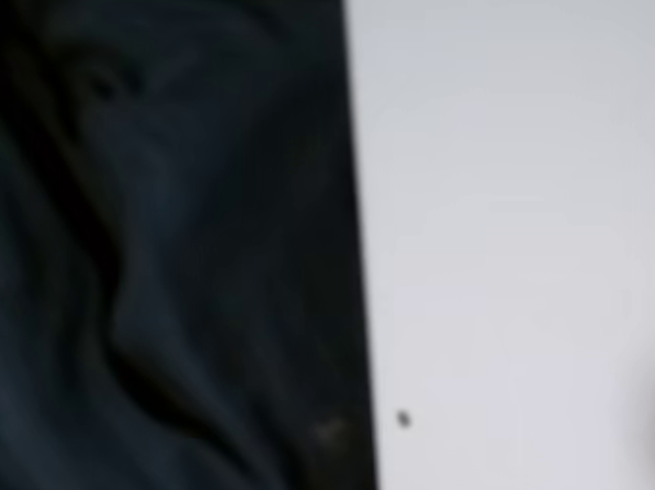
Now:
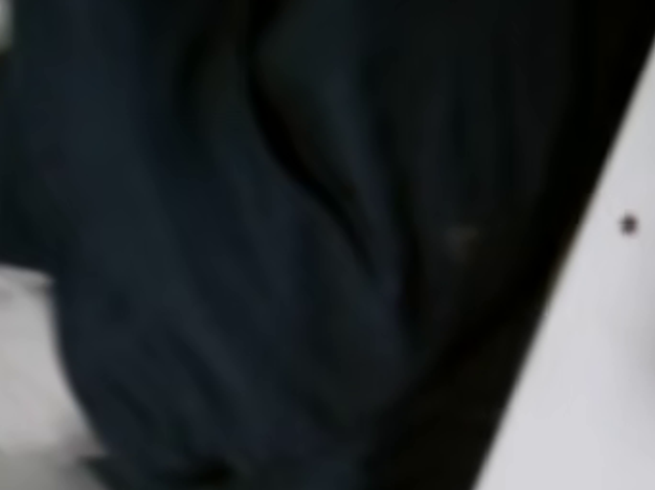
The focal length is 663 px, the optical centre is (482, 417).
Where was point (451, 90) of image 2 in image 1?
[269, 315]
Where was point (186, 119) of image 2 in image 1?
[72, 391]
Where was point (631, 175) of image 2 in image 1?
[389, 378]
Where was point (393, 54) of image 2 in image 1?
[208, 302]
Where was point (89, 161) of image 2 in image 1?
[13, 441]
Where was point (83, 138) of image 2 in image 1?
[3, 423]
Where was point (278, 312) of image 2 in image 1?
out of view
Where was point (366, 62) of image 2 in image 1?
[187, 314]
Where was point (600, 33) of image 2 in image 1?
hidden
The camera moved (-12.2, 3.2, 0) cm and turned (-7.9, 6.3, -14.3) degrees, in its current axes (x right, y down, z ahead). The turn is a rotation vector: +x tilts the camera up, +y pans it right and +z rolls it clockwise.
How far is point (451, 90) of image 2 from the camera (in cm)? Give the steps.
In image 1: (269, 315)
Lens distortion: small
With the camera's turn undone = (269, 315) rotated by (7.9, -6.3, 14.3) degrees = (223, 149)
Parallax in x = 223 - 451 = -228 px
Pixels from centre = 223 - 482 = -259 px
Depth = (focal length * move right - pixels from centre * move ahead) / parallax = (663 * (-12.2) - (-259) * 0) / (-228) = (-8088.6 - 0) / (-228) = -8088.6 / (-228) = 35.5 cm
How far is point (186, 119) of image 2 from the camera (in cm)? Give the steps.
In image 1: (72, 391)
Lens distortion: small
With the camera's turn undone = (72, 391) rotated by (7.9, -6.3, 14.3) degrees = (-15, 171)
Parallax in x = -15 - 186 = -201 px
Pixels from centre = -15 - 482 = -497 px
Depth = (focal length * move right - pixels from centre * move ahead) / parallax = (663 * (-12.2) - (-497) * 0) / (-201) = (-8088.6 - 0) / (-201) = -8088.6 / (-201) = 40.2 cm
